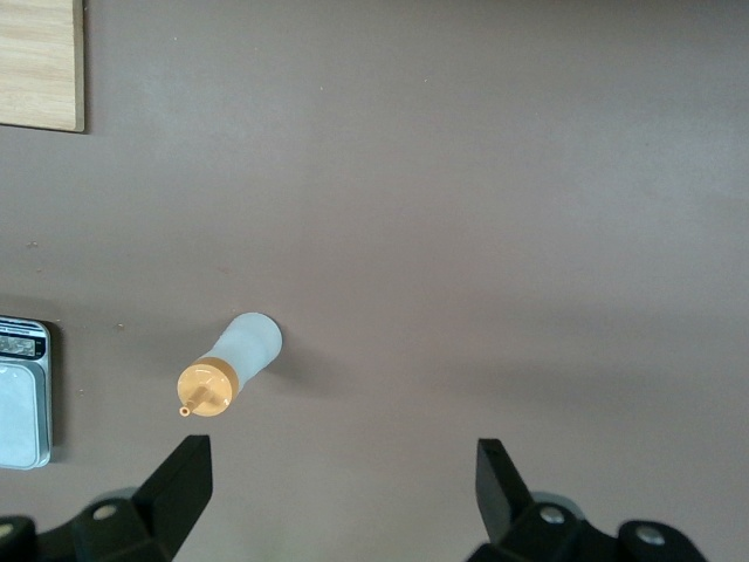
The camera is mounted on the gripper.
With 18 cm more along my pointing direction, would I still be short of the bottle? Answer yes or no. Yes.
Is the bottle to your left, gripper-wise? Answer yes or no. Yes.
